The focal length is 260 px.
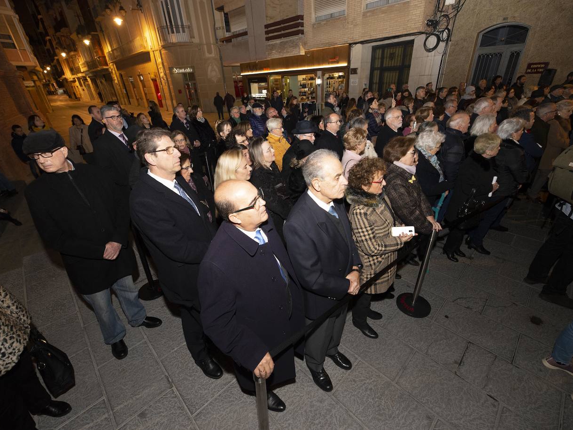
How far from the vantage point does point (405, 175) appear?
9.77 ft

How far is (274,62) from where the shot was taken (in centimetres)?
2102

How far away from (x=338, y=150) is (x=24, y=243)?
6695mm

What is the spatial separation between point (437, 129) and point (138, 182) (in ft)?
12.4

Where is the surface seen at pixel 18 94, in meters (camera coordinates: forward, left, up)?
(13.80, 14.44, 6.49)

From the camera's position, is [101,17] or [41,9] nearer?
[101,17]

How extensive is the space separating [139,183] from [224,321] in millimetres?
1397

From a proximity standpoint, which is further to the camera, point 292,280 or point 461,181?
point 461,181

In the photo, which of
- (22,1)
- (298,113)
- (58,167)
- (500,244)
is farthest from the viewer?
(22,1)

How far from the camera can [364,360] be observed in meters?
2.83

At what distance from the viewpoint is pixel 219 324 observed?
5.56ft

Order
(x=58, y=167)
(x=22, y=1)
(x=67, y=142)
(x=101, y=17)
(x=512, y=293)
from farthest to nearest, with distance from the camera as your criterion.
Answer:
(x=22, y=1)
(x=101, y=17)
(x=67, y=142)
(x=512, y=293)
(x=58, y=167)

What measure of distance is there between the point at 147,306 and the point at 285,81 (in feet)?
69.1

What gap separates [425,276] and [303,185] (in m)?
2.46

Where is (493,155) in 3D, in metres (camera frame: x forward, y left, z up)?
(3.60, -2.89, 0.83)

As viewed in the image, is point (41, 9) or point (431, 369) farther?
point (41, 9)

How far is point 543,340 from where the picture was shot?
2906 millimetres

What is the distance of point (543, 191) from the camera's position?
6.31 m

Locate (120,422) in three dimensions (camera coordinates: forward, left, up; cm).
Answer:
(234, 151, -189)

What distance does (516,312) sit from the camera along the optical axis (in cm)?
327

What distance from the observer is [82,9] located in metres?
32.5

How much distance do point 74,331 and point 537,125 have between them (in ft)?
28.1

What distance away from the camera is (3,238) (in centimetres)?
560
